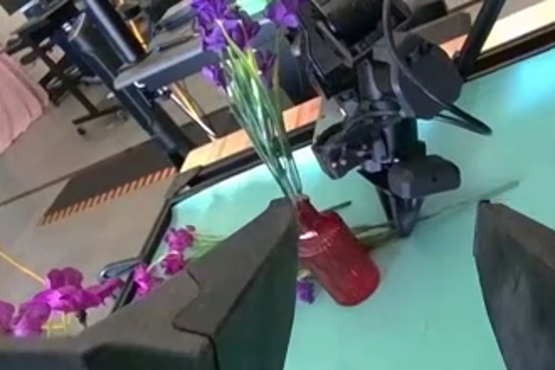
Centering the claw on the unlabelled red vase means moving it 1.4 cm to the left and 24.5 cm down.
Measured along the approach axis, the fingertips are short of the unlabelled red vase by 36.2 cm.
